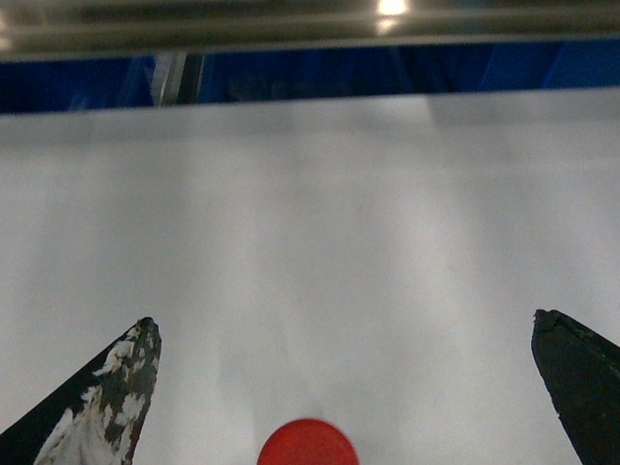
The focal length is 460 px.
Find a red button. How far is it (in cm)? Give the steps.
Pixel: (307, 454)
Endpoints: (260, 453), (355, 453)
Apparent size = 355 − 260 = 95 px
Real size ≈ 3.3 cm
Distance from the camera = focal length × real size ÷ apparent size = 460 × 3.3 ÷ 95 = 16.0 cm
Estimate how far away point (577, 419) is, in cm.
8.9
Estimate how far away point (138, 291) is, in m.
0.28
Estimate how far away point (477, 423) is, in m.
0.24
